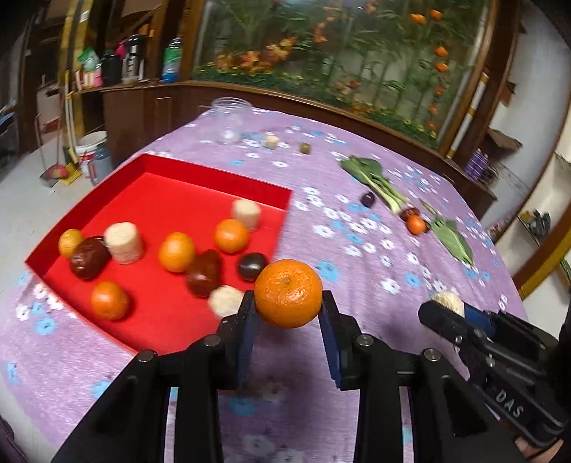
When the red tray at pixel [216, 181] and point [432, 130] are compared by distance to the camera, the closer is the red tray at pixel [216, 181].
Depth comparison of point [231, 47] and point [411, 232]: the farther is point [231, 47].
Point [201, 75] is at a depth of 111.7 cm.
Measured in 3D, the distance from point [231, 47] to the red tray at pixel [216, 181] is 131.6 cm.
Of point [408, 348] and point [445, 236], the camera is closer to point [408, 348].
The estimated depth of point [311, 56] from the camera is 103.5 cm.
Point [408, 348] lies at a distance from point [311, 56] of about 143.6 cm.
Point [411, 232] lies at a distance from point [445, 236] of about 8.9 cm.
